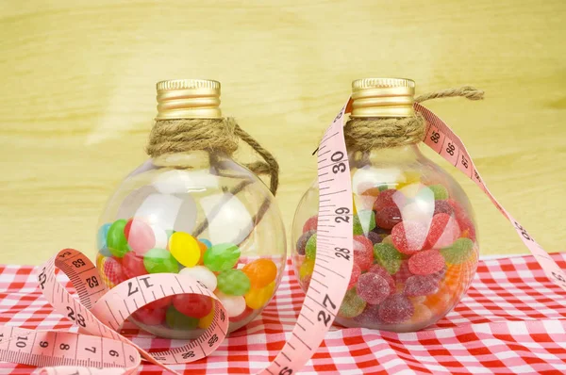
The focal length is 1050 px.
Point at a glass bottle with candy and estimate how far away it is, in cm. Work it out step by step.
Position in the image: (194, 217)
Edge pixels: (187, 79), (200, 332)
Size in pixels = √((200 - 187)² + (332 - 79)²) = 253 px
Actual size ≈ 11.7 cm
Distance from the camera = focal length · actual size / size in pixels = 1050 · 11.7 / 253 = 48.6 cm
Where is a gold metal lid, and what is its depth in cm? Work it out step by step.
Position in the image: (189, 99)
Edge pixels: (158, 99), (219, 99)
Size in pixels = 219 - 158 = 61 px
Actual size ≈ 2.9 cm
Distance from the camera = focal length · actual size / size in pixels = 1050 · 2.9 / 61 = 49.9 cm
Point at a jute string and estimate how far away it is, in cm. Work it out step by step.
Position in the image: (397, 126)
Edge pixels: (346, 145), (481, 90)
Size in pixels = √((481 - 346)² + (145 - 90)²) = 146 px
Actual size ≈ 6.9 cm
Distance from the camera = focal length · actual size / size in pixels = 1050 · 6.9 / 146 = 49.6 cm
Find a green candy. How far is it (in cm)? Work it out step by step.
Position in the image: (117, 238)
Edge pixels: (117, 220), (118, 257)
Size in pixels = √((118 - 117)² + (257 - 220)²) = 37 px
Actual size ≈ 1.7 cm
Distance from the camera = focal length · actual size / size in pixels = 1050 · 1.7 / 37 = 48.2 cm
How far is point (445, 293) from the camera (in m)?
0.489
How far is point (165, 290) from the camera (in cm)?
45.8
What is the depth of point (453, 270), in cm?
48.7
